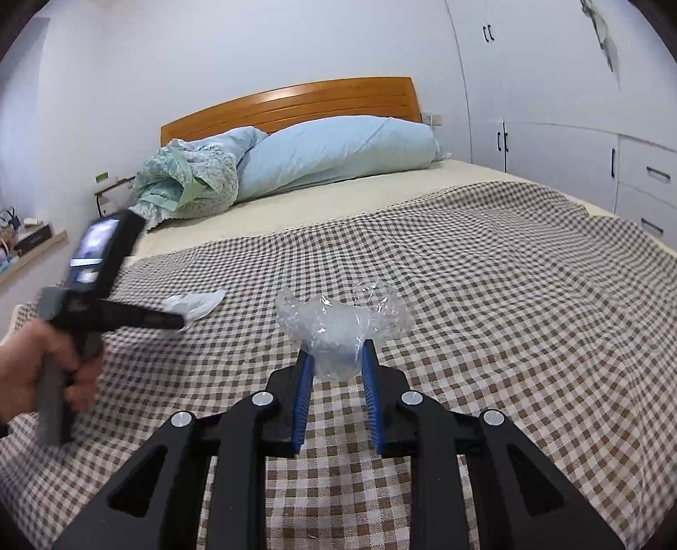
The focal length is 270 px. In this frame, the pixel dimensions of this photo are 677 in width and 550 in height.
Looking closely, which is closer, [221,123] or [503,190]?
[503,190]

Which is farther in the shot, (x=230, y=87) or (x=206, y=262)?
(x=230, y=87)

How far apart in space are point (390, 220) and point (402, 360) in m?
0.324

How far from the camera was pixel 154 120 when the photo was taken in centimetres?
130.7

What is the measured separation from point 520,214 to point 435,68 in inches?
65.54

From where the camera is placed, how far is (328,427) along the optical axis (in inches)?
5.80

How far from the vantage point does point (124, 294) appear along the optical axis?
1.173 feet

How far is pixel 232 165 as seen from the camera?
82.8 cm

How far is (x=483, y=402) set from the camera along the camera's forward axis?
0.141m

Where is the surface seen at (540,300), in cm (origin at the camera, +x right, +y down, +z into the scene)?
(20.4, 2.4, 21.4)

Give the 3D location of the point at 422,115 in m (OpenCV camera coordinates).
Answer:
(0.570, -1.083, 1.531)

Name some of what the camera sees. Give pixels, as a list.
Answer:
- clear plastic wrap [340,328]

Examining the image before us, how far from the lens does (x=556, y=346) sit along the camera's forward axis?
0.522ft

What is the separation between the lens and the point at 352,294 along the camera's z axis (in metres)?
0.285

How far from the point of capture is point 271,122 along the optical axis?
1.415 metres

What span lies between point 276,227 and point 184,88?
63.88 inches

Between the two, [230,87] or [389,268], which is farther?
[230,87]
